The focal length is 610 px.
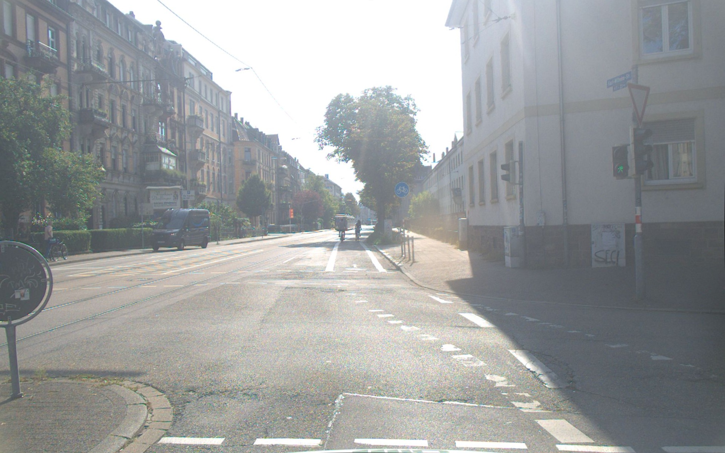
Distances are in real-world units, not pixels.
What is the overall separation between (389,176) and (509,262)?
29319 mm

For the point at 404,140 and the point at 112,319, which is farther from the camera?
the point at 404,140

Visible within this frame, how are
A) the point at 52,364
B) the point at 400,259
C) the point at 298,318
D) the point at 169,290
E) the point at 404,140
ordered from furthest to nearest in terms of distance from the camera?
the point at 404,140 → the point at 400,259 → the point at 169,290 → the point at 298,318 → the point at 52,364

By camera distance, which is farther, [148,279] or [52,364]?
[148,279]

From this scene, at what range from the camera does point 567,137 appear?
52.3 feet

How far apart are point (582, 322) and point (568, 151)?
8.22 metres

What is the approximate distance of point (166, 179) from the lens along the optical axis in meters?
57.2

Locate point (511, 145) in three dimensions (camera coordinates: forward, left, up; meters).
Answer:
(18.93, -4.44, 2.29)

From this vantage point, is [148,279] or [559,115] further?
[148,279]

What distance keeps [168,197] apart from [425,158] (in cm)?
2291

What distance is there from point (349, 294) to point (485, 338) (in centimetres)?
554

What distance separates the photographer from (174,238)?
39577 millimetres

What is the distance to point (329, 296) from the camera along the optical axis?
41.0 ft

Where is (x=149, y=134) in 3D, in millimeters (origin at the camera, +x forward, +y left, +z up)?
(58635, 21028, 8086)

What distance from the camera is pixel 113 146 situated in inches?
2011

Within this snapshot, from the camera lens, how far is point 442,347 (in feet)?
23.0

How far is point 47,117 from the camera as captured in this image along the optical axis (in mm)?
31176

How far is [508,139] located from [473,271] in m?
4.52

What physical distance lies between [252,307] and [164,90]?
57.6 meters

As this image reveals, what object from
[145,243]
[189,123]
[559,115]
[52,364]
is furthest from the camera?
[189,123]

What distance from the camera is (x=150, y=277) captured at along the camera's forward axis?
18267 mm

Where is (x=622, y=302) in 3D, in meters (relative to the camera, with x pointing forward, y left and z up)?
(10.99, -4.57, -1.38)

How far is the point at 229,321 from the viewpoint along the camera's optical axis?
931 cm
